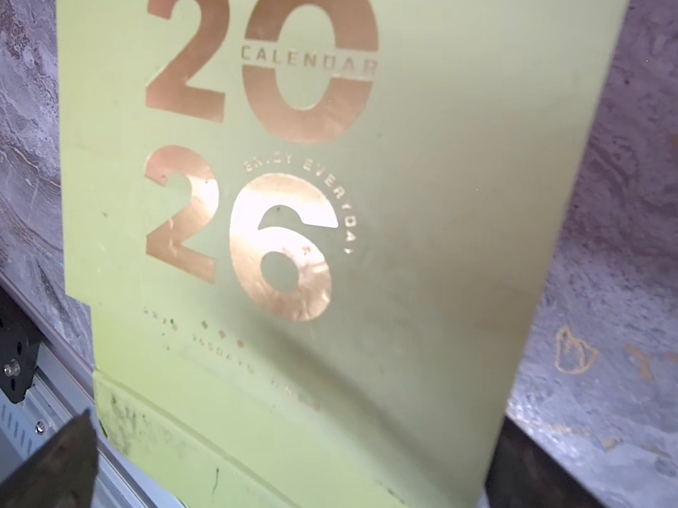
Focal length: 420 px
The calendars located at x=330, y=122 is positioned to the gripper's right.
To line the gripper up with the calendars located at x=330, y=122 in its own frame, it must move 5.9 centimeters up.
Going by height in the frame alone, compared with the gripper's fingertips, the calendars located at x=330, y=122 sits higher.
